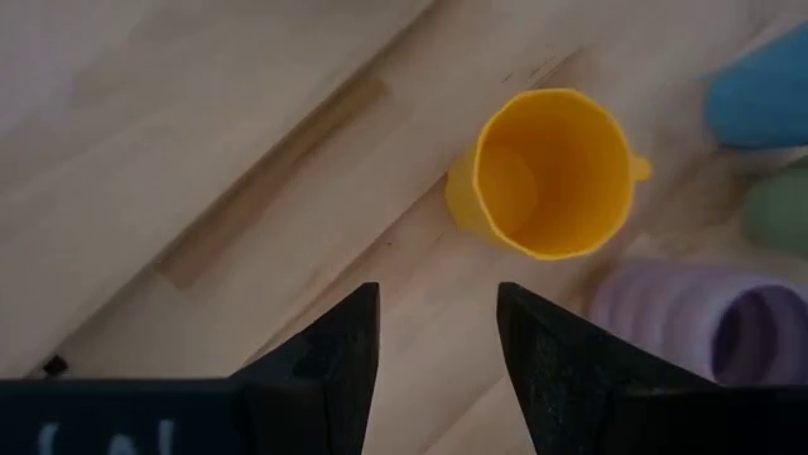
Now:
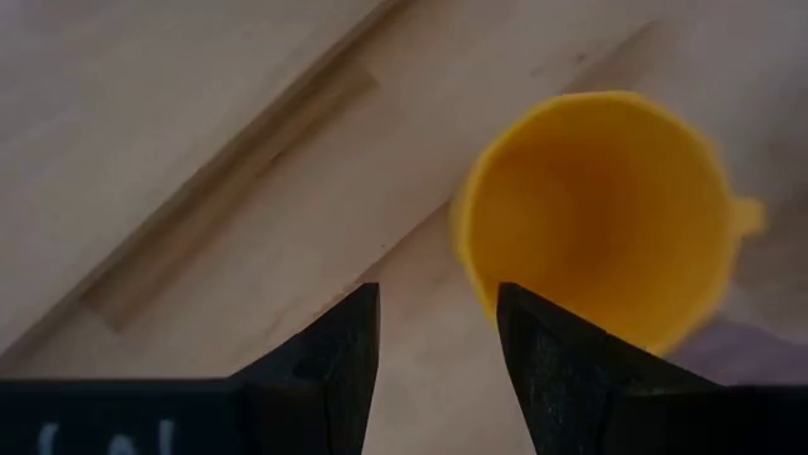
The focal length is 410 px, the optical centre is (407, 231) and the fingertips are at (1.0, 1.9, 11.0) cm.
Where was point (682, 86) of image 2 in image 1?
[606, 90]
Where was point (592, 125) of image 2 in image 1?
[548, 112]
